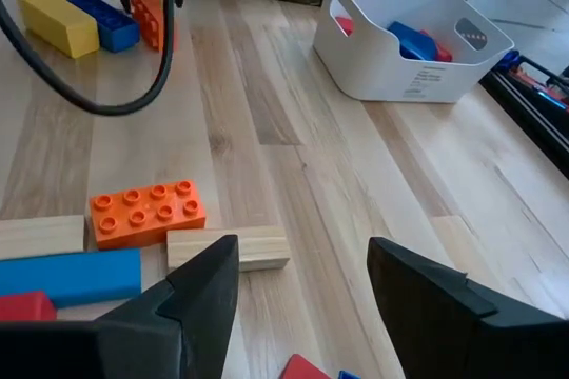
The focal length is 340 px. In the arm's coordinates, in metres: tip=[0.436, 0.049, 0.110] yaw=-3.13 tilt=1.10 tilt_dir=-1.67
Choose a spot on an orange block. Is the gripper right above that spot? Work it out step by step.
Orange block: at (136, 214)
Going straight down, the gripper lands at: (248, 354)
Offset right in the picture ≈ -0.074 m
Offset up in the picture ≈ 0.065 m
Picture right, in the arm's axes = (cos(yaw), sin(yaw)) = (cos(-3.13), sin(-3.13)) = (-1.000, -0.012)
Picture up, in the arm's axes = (-sin(yaw), cos(yaw)) = (0.012, -1.000)
Move = offset right * picture right + offset up * picture up = -0.074 * (-1.000, -0.012) + 0.065 * (0.012, -1.000) = (0.075, -0.064) m
New position = tip + move = (0.436, 0.049) + (0.075, -0.064) = (0.511, -0.015) m
Length of the move = sqrt(0.075^2 + (-0.064)^2) = 0.099 m
Lined up (within 0.02 m)? 0.099 >= 0.02, so no
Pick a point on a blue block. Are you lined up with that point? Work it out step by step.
Blue block: at (82, 278)
Going straight down, the gripper lands at: (248, 354)
Offset right in the picture ≈ -0.092 m
Offset up in the picture ≈ 0.025 m
Picture right, in the arm's axes = (cos(yaw), sin(yaw)) = (cos(-3.13), sin(-3.13)) = (-1.000, -0.012)
Picture up, in the arm's axes = (-sin(yaw), cos(yaw)) = (0.012, -1.000)
Move = offset right * picture right + offset up * picture up = -0.092 * (-1.000, -0.012) + 0.025 * (0.012, -1.000) = (0.092, -0.024) m
New position = tip + move = (0.436, 0.049) + (0.092, -0.024) = (0.528, 0.025) m
Length of the move = sqrt(0.092^2 + (-0.024)^2) = 0.095 m
Lined up (within 0.02 m)? 0.095 >= 0.02, so no
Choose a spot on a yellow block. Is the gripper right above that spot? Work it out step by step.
Yellow block: at (54, 19)
Going straight down, the gripper lands at: (248, 354)
Offset right in the picture ≈ -0.185 m
Offset up in the picture ≈ 0.237 m
Picture right, in the arm's axes = (cos(yaw), sin(yaw)) = (cos(-3.13), sin(-3.13)) = (-1.000, -0.012)
Picture up, in the arm's axes = (-sin(yaw), cos(yaw)) = (0.012, -1.000)
Move = offset right * picture right + offset up * picture up = -0.185 * (-1.000, -0.012) + 0.237 * (0.012, -1.000) = (0.188, -0.235) m
New position = tip + move = (0.436, 0.049) + (0.188, -0.235) = (0.624, -0.186) m
Length of the move = sqrt(0.188^2 + (-0.235)^2) = 0.301 m
Lined up (within 0.02 m)? 0.301 >= 0.02, so no
